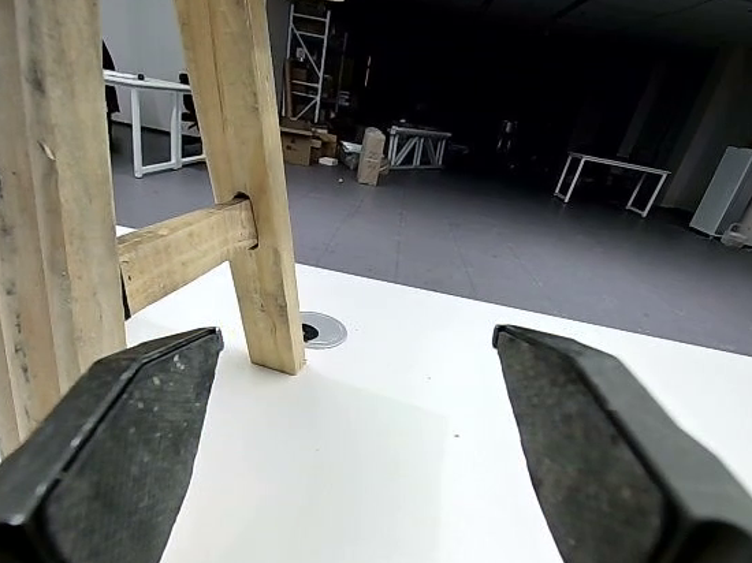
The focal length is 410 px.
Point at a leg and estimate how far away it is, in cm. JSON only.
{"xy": [23, 191], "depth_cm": 11.6}
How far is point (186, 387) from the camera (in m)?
0.083
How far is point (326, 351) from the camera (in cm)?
31.3
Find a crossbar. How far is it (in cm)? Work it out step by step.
Location: (189, 249)
Edges: (175, 218), (195, 279)
Size in the image = sqrt((195 - 175)^2 + (279 - 218)^2) = 64 px
True size ≈ 2.8 cm
Distance from the camera = focal length * true size / size in the image = 410 * 2.8 / 64 = 17.9 cm
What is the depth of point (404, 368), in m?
0.310
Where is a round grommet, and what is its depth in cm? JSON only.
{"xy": [321, 327], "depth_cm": 34.2}
